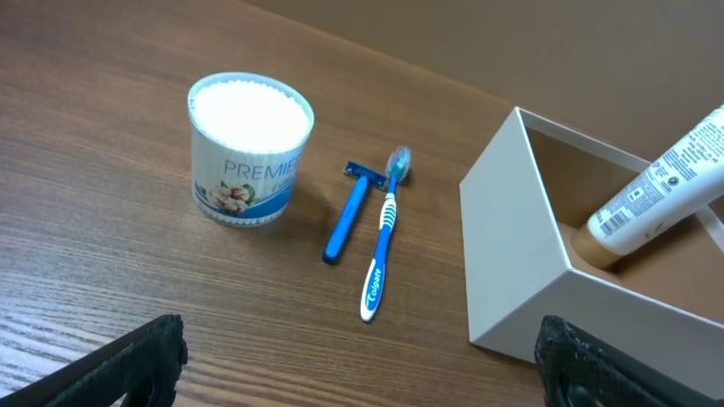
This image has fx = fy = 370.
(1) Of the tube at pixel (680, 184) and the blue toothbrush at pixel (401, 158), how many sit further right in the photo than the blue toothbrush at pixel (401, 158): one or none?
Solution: one
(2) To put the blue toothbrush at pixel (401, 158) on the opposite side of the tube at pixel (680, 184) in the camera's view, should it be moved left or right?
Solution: right
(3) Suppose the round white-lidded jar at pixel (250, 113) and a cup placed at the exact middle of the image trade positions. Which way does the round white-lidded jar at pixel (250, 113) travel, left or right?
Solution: right
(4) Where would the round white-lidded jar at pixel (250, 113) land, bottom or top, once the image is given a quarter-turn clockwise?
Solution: top
